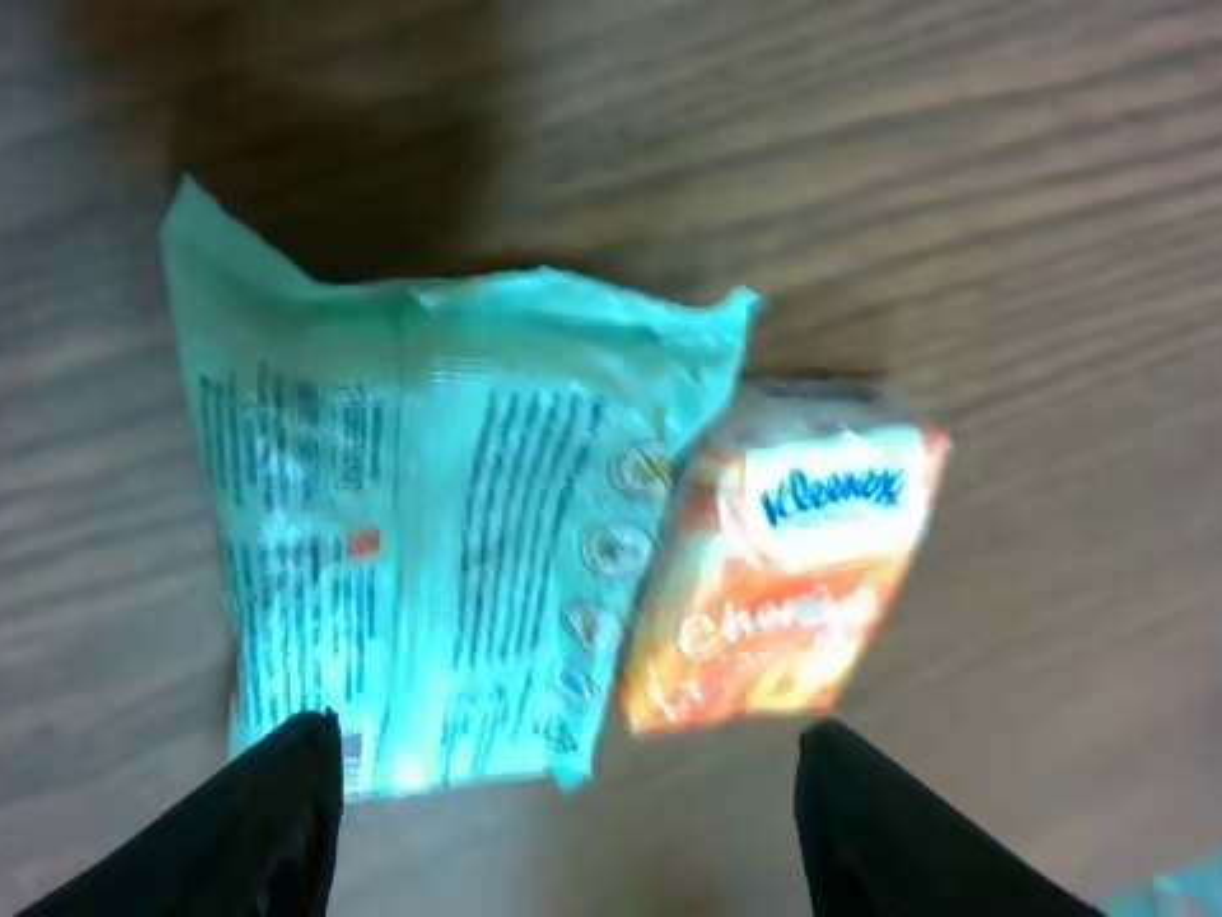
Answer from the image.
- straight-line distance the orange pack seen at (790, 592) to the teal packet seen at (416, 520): 0.07 metres
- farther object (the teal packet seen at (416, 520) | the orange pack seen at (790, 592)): the orange pack
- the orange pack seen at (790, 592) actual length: 0.08 metres
